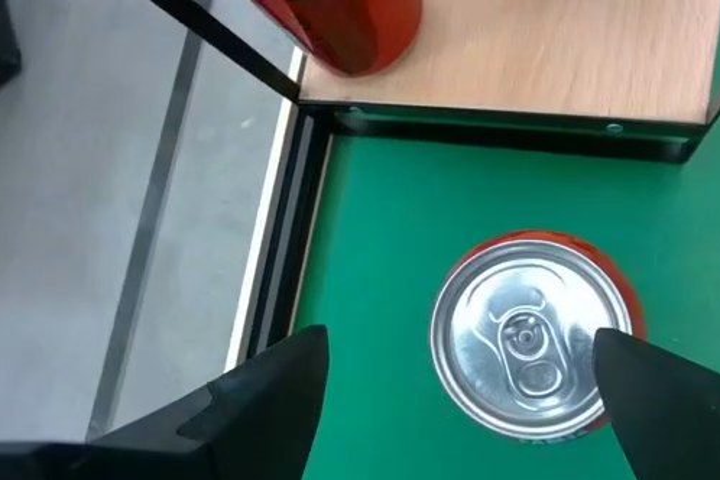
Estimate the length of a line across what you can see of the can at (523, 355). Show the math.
Actual size ≈ 5.6 cm
Edge pixels: (491, 429), (575, 238)
Size in the image = √((575 − 491)² + (429 − 238)²) = 209 px
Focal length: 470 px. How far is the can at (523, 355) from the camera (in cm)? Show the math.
Depth = focal length × actual size / size in the image = 470 × 5.6 / 209 = 12.6 cm
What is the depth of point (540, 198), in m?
0.25
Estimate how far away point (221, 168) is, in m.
1.37
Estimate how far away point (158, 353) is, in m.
1.38
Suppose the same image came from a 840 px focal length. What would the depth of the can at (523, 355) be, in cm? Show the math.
Depth = focal length × actual size / size in the image = 840 × 5.6 / 209 = 22.5 cm
